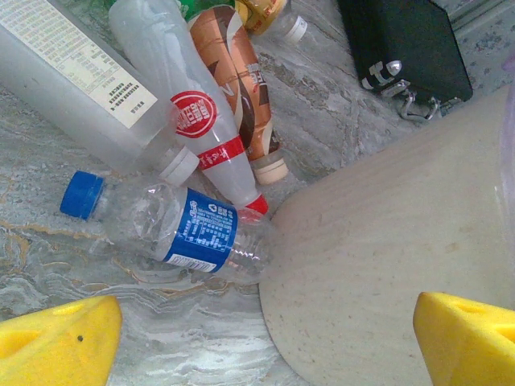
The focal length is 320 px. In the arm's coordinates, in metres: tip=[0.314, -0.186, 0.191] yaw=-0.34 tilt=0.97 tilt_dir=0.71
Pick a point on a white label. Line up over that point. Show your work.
White label: pixel (33, 20)
Spot straight below the gripper: (123, 310)
Gap right in the image ≈ -0.090 m
Gap up in the image ≈ 0.161 m
Image right, in the arm's axes = (cos(yaw), sin(yaw)) = (cos(-0.34), sin(-0.34)) = (0.943, -0.333)
Image up, in the arm's axes = (-sin(yaw), cos(yaw)) = (0.333, 0.943)
Move = gap right × image right + gap up × image up = -0.090 × (0.943, -0.333) + 0.161 × (0.333, 0.943) = (-0.031, 0.182) m
Target = tip + move = (0.314, -0.186) + (-0.031, 0.182) = (0.283, -0.004) m
Distance to move = √((-0.031)² + 0.182²) = 0.185 m
Already lined up (within 0.02 m)? 0.185 ≥ 0.02, so no
